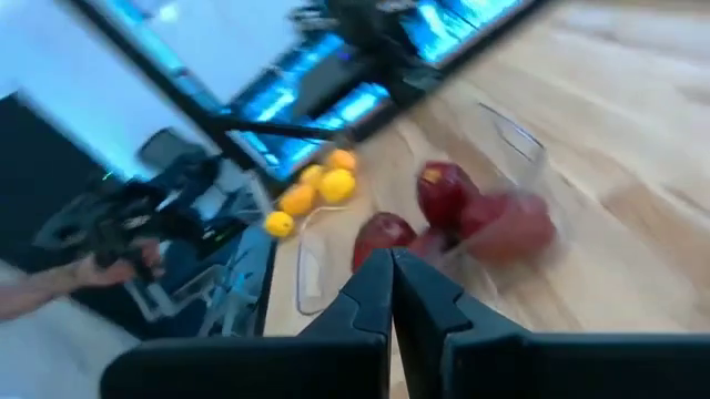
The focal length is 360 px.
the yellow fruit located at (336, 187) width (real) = 6.4 cm
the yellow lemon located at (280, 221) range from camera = 67.6 cm
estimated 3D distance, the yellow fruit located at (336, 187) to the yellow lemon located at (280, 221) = 12.9 cm
